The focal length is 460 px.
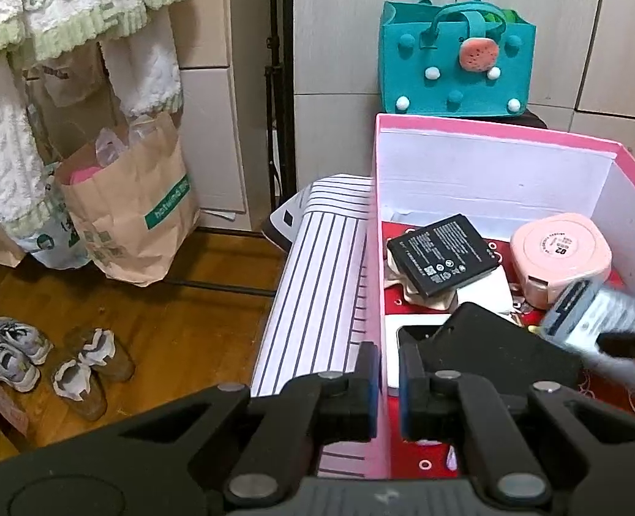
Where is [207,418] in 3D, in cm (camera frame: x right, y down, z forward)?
(-2.1, 3.0, 8.0)

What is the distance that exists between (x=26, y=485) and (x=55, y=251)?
3.898 feet

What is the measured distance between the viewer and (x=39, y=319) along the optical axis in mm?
1191

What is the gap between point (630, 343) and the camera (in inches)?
8.60

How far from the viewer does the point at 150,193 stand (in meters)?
1.001

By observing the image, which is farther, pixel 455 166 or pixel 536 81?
pixel 536 81

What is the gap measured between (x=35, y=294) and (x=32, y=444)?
544 mm

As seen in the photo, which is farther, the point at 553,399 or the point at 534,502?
the point at 553,399

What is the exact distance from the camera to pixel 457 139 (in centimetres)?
32.0

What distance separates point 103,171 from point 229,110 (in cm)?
40.8

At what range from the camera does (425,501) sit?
0.182ft

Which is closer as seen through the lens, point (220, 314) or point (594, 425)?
point (594, 425)

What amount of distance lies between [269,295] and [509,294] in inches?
36.83

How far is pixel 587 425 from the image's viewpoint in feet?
0.235

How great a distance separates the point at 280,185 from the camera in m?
1.441

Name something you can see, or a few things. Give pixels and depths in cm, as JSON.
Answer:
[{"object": "pink box", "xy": [501, 139], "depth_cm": 31.5}]

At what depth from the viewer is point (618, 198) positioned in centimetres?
30.7

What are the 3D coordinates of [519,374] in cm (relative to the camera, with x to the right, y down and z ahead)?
(11.1, 6.6, 23.1)
